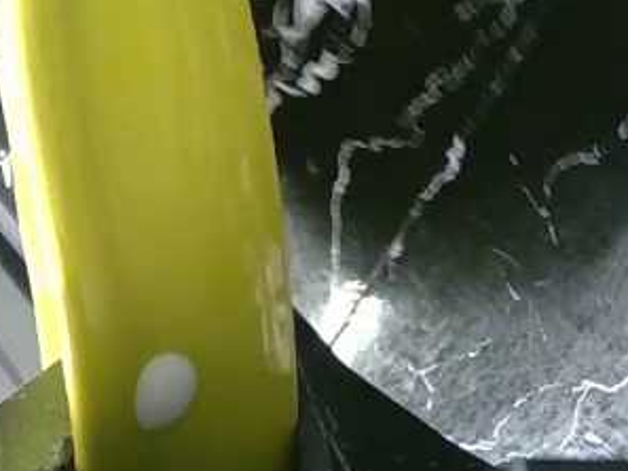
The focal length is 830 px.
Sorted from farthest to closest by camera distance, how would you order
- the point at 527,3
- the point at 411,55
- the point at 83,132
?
the point at 411,55
the point at 527,3
the point at 83,132

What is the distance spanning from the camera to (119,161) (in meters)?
0.074

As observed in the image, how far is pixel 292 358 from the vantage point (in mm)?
88

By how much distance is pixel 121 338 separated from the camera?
74 mm

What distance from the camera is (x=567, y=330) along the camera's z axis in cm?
19.4

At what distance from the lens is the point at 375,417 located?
0.093m

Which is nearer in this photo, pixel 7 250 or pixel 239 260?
pixel 239 260

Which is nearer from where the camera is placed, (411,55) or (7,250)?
(411,55)

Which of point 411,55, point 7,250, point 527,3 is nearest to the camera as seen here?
point 527,3

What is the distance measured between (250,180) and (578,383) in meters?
0.137

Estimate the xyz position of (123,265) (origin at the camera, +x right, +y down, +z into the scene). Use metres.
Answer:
(-0.017, 0.003, 0.074)

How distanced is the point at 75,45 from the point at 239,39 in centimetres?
1.7

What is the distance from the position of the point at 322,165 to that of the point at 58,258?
0.157m

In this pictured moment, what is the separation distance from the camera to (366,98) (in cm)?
20.9

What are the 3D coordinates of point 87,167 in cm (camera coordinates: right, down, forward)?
(-2.0, -0.6, 7.3)

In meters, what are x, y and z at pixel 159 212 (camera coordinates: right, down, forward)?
(-0.014, -0.002, 0.076)

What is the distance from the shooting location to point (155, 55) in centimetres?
7.6

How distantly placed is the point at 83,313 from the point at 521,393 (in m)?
0.155

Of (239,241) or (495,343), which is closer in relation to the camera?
(239,241)

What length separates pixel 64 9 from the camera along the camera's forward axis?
0.072 metres

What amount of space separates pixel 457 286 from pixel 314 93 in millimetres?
62

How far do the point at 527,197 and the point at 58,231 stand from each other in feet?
0.449

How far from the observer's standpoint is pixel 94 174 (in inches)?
2.87
